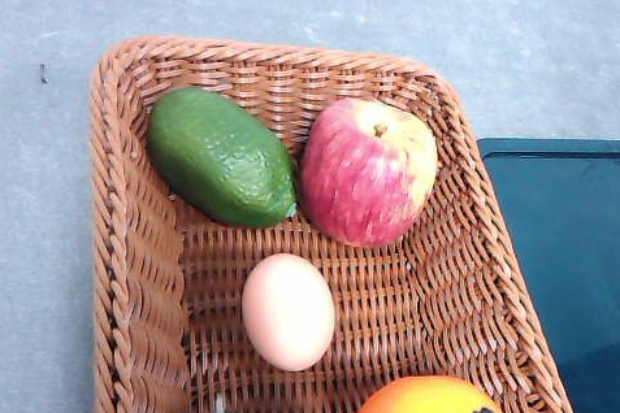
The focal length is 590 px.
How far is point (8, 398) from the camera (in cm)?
27.0
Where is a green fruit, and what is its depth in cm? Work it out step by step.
Position in the image: (215, 153)
Endpoints: (153, 111), (294, 210)
Apparent size = √((294 − 153)² + (210 − 111)²) = 172 px
Real size ≈ 8.4 cm
Distance from the camera = focal length × real size / apparent size = 590 × 8.4 / 172 = 28.8 cm
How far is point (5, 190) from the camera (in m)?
0.32
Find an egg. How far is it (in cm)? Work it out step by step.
Position in the image: (286, 296)
Endpoints: (288, 255), (288, 370)
Apparent size = 370 − 255 = 115 px
Real size ≈ 5.6 cm
Distance from the camera = focal length × real size / apparent size = 590 × 5.6 / 115 = 28.7 cm
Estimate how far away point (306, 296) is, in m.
0.28
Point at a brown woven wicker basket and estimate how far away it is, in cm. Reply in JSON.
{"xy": [434, 303], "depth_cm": 32.7}
